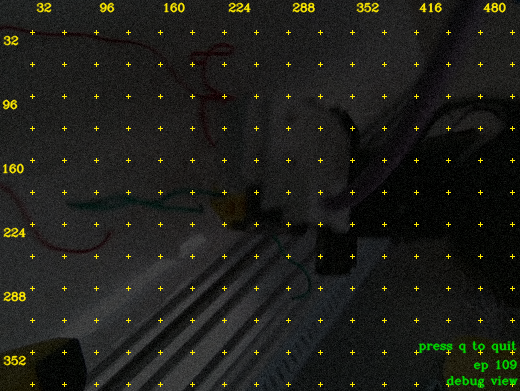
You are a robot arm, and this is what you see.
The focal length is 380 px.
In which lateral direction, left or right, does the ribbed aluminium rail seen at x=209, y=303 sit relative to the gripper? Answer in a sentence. In this image, the ribbed aluminium rail seen at x=209, y=303 sits on the gripper's left.
